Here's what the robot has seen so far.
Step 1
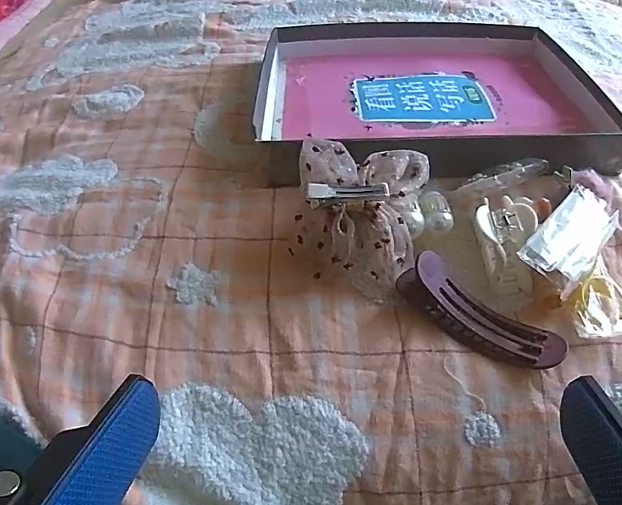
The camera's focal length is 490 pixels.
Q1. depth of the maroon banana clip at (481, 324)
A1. 27.2 centimeters.

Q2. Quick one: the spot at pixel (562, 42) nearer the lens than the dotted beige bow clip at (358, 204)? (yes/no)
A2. No.

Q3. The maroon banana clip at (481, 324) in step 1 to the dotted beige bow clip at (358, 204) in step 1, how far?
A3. 10.1 centimeters.

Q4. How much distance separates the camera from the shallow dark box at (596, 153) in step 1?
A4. 33.4 centimeters.

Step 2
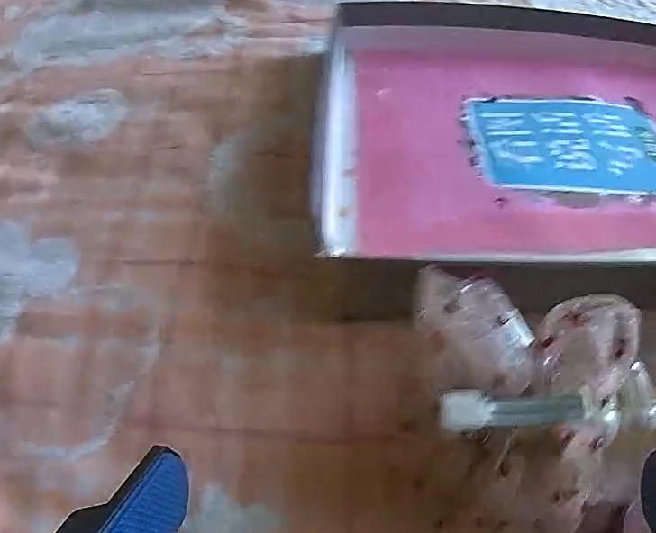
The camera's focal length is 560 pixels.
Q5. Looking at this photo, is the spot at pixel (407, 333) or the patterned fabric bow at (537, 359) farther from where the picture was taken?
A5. The spot at pixel (407, 333).

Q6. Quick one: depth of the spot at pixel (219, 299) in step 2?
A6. 24.0 centimeters.

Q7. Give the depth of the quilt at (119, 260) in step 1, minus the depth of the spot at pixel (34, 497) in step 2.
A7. 13.2 centimeters.

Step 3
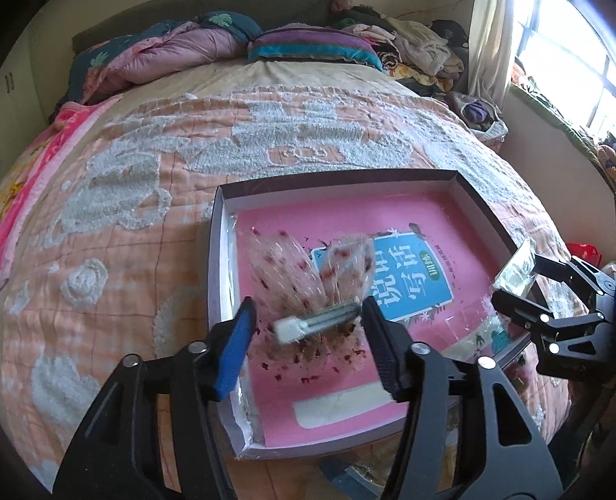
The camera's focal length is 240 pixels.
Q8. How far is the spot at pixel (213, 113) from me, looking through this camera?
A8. 38.1 centimeters.

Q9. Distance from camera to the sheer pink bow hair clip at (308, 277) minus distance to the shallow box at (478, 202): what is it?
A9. -4.9 centimeters.

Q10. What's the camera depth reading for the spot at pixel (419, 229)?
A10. 24.3 centimeters.

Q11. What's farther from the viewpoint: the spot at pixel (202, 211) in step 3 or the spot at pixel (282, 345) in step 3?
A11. The spot at pixel (202, 211) in step 3.

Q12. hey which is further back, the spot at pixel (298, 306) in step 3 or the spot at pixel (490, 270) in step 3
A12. The spot at pixel (490, 270) in step 3.

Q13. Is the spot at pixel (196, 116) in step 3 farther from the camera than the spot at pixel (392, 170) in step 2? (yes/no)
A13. Yes.

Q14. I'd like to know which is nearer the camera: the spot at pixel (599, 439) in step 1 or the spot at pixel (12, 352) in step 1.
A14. The spot at pixel (599, 439) in step 1.

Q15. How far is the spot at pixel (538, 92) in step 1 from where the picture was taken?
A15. 43.4 centimeters.

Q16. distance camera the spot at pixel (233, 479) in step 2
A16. 19.2 centimeters.

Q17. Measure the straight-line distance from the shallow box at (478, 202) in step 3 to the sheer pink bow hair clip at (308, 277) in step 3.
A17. 23.5 centimeters.

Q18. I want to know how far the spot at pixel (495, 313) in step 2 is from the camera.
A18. 16.5 centimeters.

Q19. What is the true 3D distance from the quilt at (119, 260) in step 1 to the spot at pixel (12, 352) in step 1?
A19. 10.0 centimeters.

